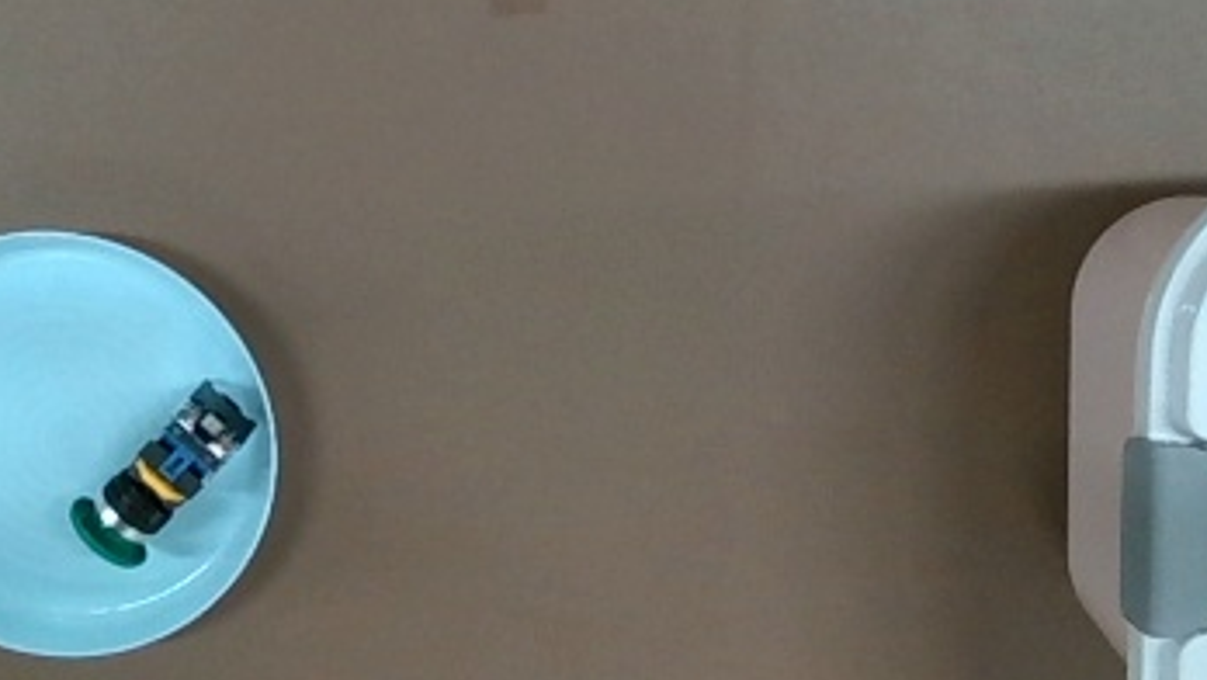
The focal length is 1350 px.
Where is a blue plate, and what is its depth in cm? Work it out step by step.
Pixel: (29, 355)
Endpoints: (57, 234), (57, 653)
Span in pixels = 653 − 234 = 419 px
Physical span ≈ 18.2 cm
Depth = focal length × physical span ÷ span in pixels = 1350 × 18.2 ÷ 419 = 58.6 cm
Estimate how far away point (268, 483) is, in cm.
57.2
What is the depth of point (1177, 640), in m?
0.445
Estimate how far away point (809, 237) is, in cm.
57.1
